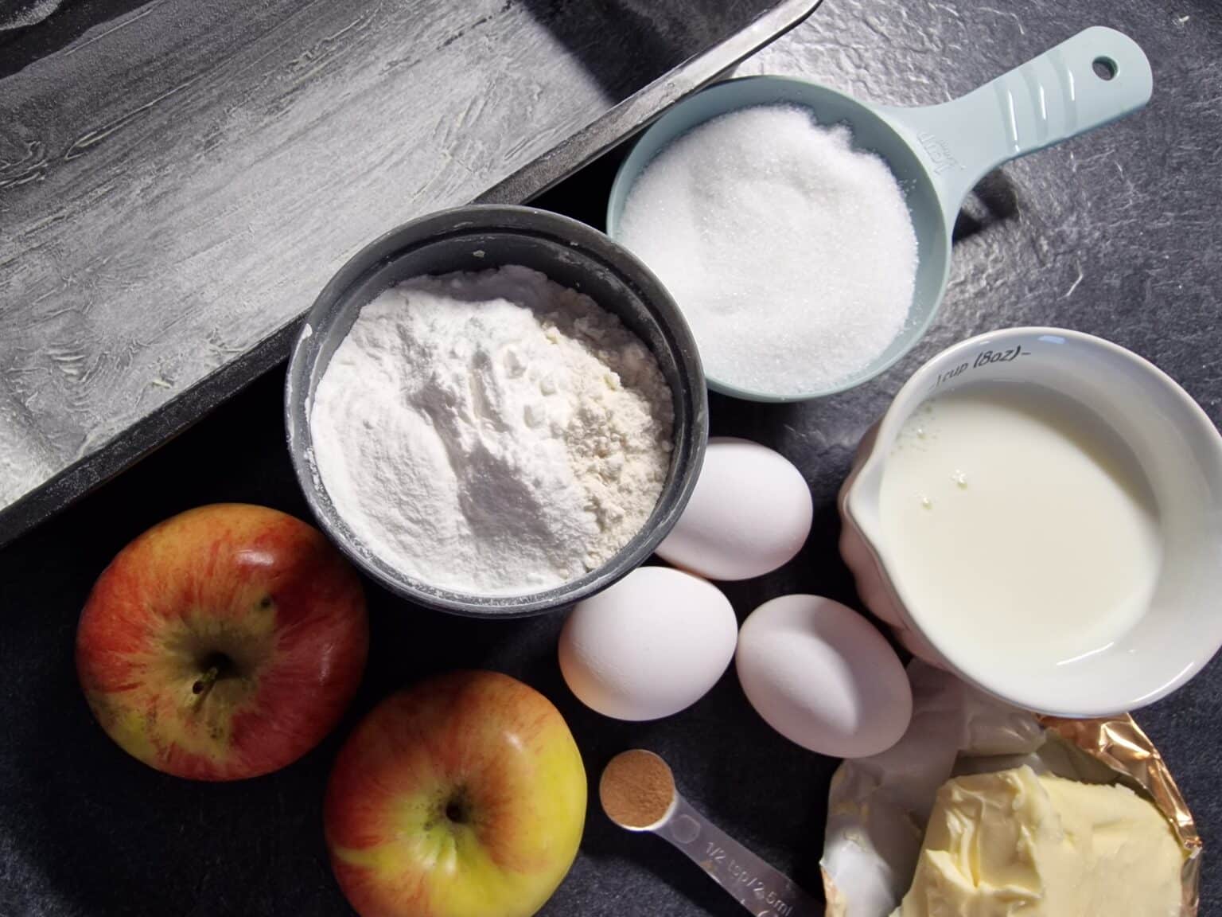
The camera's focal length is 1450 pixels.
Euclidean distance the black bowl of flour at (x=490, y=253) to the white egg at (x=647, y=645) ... 11.3 cm
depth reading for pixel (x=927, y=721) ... 42.5 cm
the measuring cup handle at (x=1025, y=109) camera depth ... 41.7 cm
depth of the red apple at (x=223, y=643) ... 38.5 cm
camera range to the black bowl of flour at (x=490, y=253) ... 38.1 cm
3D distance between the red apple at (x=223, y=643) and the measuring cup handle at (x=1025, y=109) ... 26.9 cm
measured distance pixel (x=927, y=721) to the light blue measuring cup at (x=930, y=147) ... 16.7 cm
